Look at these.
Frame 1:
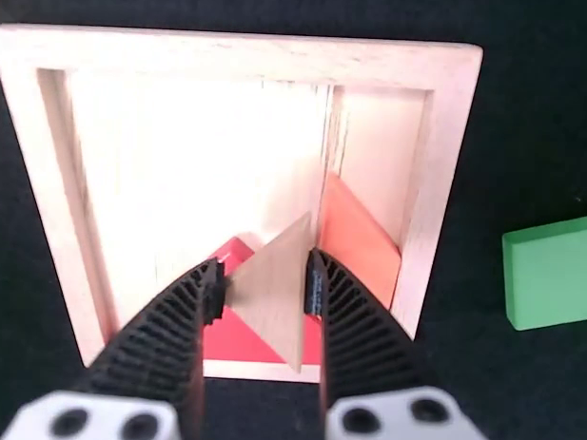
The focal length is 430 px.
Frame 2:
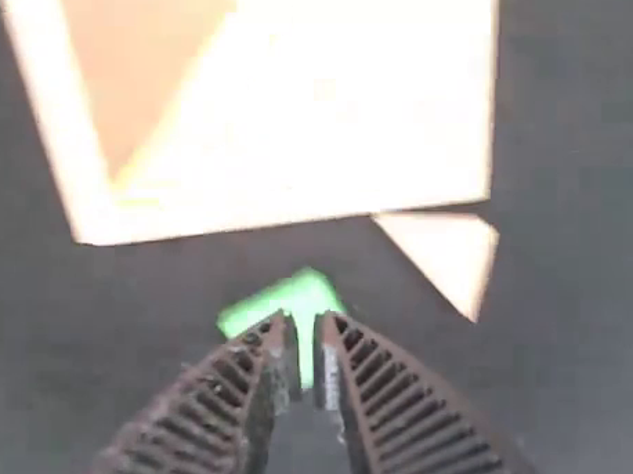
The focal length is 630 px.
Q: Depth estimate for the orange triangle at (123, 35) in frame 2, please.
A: Somewhere near 175 mm.
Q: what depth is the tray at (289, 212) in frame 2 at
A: About 203 mm.
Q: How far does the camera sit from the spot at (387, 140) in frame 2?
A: I'd say 194 mm.
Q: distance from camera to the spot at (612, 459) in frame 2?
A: I'd estimate 271 mm.
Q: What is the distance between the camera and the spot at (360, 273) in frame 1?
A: 144 mm from the camera.
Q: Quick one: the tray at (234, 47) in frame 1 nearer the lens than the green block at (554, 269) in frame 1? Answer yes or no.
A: yes
